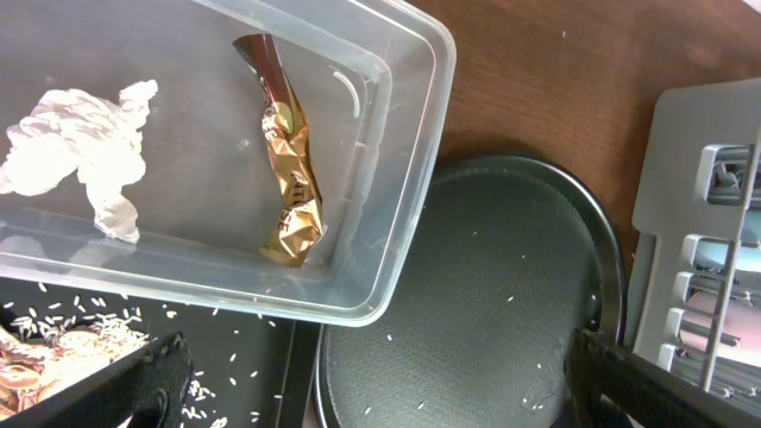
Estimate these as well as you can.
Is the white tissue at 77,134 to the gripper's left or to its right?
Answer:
Left.
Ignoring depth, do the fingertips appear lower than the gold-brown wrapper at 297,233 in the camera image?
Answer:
Yes.
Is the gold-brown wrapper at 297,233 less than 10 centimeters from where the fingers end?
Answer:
No.
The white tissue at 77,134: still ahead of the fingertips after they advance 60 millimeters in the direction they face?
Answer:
Yes.
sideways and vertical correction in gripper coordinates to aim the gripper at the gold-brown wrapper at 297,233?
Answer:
Left by 5.9 centimeters, then down by 6.2 centimeters.
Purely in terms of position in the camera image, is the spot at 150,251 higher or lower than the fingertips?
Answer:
Higher.
